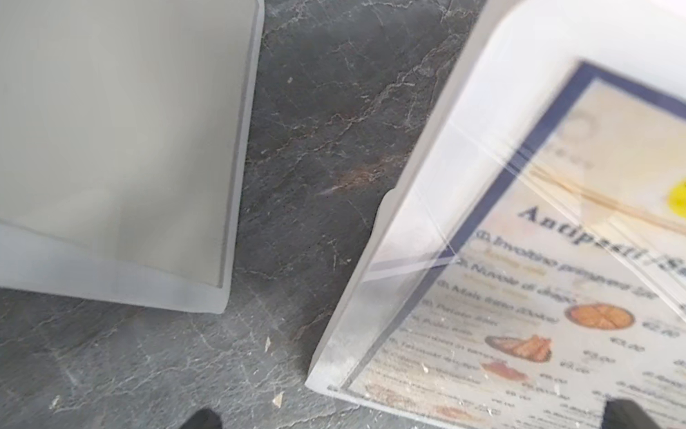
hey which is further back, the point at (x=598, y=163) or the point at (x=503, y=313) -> The point at (x=503, y=313)
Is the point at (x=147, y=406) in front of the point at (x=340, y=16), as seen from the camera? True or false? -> True
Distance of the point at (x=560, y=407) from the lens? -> 16 cm
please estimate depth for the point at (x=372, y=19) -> 29 cm
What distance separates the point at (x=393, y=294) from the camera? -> 12 cm
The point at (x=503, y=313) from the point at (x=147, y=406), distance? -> 17 cm
